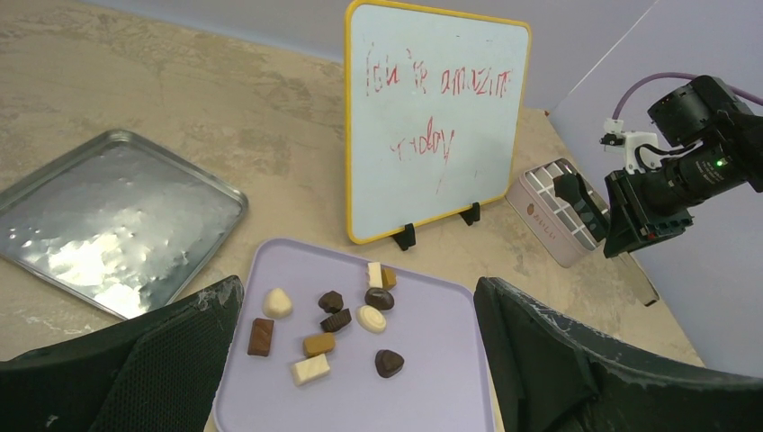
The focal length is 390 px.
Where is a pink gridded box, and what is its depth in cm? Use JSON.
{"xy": [547, 213], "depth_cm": 67.1}
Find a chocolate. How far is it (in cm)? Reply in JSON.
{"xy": [329, 303], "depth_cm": 43.5}
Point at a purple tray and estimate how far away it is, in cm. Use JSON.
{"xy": [433, 398], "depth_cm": 44.0}
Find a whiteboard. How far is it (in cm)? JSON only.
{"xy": [435, 60], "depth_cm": 48.0}
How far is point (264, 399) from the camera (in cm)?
36.7
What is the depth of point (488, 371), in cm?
48.3
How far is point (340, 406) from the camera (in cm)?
39.2
